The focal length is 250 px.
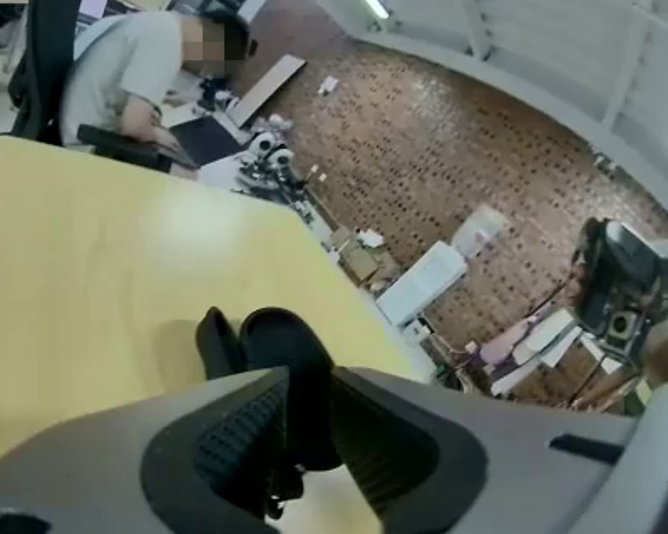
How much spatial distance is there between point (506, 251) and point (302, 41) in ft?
16.555

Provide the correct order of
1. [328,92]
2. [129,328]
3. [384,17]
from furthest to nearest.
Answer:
1. [328,92]
2. [384,17]
3. [129,328]

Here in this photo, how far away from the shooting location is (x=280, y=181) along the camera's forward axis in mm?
3049

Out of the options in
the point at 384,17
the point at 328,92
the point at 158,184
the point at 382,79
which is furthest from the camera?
the point at 328,92

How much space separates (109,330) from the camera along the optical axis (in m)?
0.162

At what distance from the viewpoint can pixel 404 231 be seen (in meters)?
2.649

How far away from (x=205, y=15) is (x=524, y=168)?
2.596 metres

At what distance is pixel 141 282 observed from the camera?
21.5cm

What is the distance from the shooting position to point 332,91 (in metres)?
3.383

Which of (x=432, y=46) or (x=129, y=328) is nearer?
(x=129, y=328)

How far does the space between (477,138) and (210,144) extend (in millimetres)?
2476

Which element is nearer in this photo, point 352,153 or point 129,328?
point 129,328

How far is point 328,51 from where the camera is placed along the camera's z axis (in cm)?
344.3

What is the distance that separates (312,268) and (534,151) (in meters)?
2.580

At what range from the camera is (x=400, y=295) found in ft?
7.558

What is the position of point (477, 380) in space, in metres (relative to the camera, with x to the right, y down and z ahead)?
(1.328, 1.059, 2.120)

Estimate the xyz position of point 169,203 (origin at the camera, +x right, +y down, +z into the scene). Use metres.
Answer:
(-0.247, -0.093, 0.327)

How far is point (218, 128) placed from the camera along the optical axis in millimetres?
1048

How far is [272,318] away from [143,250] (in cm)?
16.9

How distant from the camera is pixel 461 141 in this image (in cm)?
230.3

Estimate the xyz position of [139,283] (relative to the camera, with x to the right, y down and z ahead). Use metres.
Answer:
(-0.194, 0.021, 0.212)

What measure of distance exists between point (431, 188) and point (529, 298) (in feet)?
4.605

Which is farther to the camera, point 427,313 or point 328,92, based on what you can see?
point 328,92
